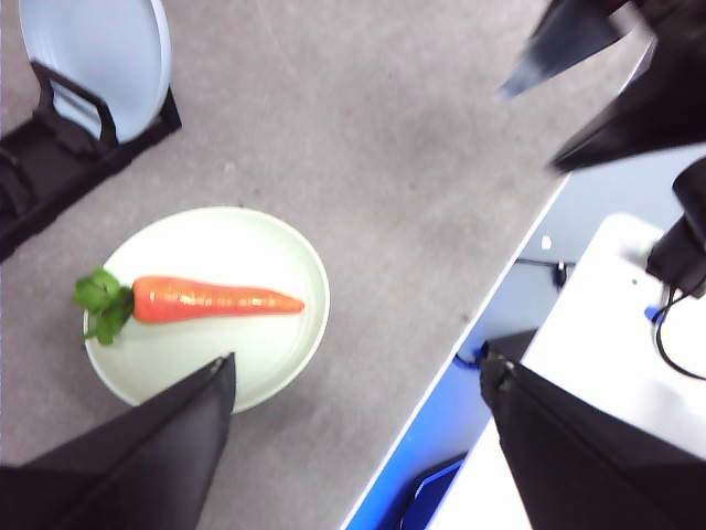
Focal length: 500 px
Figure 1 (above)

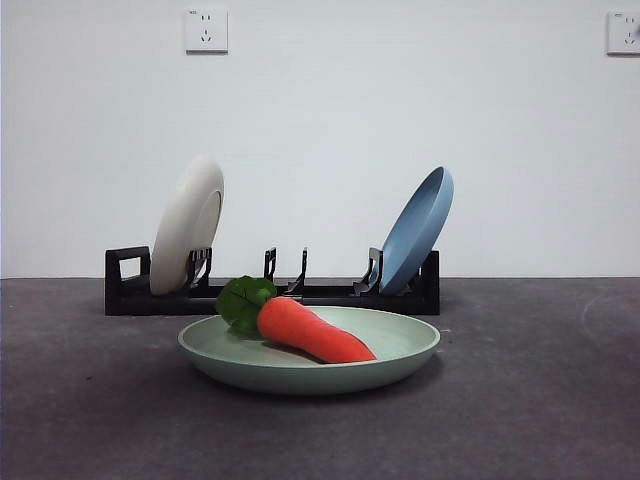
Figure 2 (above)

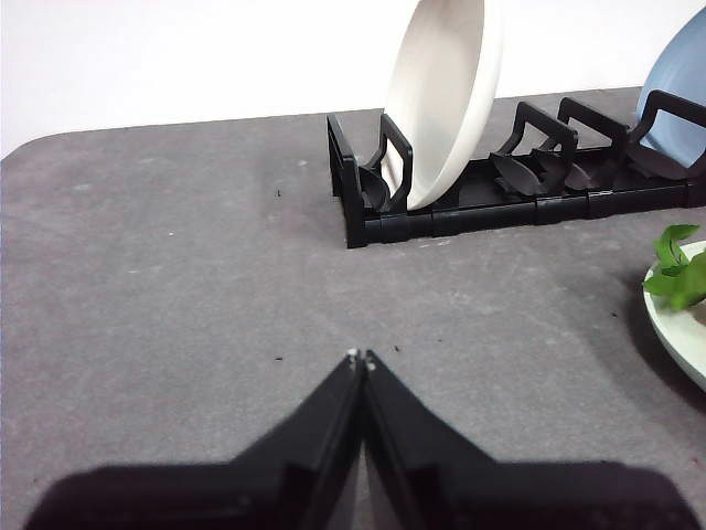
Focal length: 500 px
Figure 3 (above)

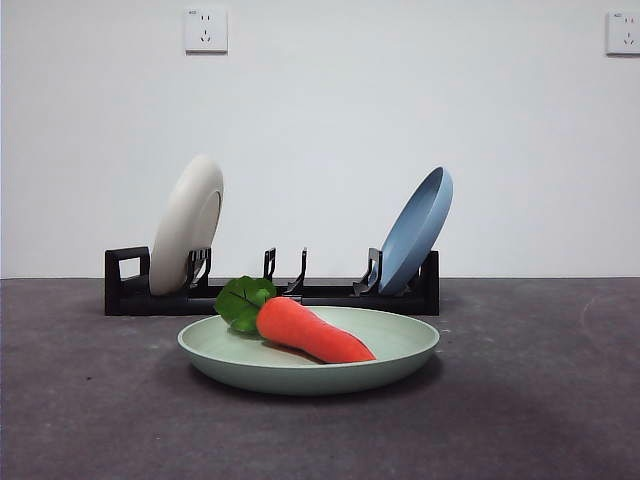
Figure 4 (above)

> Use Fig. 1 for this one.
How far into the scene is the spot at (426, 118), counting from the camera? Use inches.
Estimated at 23.4 inches.
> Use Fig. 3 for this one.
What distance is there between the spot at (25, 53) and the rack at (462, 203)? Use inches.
Somewhere around 23.9 inches.
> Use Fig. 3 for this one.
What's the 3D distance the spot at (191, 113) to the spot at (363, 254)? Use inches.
About 18.1 inches, straight-line.
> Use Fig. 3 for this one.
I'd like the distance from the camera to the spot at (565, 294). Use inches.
Roughly 13.8 inches from the viewpoint.
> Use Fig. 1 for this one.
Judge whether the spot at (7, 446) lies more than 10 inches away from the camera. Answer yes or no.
yes
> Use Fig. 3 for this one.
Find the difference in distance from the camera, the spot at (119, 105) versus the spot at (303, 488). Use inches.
25.3 inches behind.
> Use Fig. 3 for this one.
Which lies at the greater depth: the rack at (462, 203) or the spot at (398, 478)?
The rack at (462, 203) is further.
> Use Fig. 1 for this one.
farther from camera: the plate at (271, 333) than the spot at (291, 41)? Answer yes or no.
no
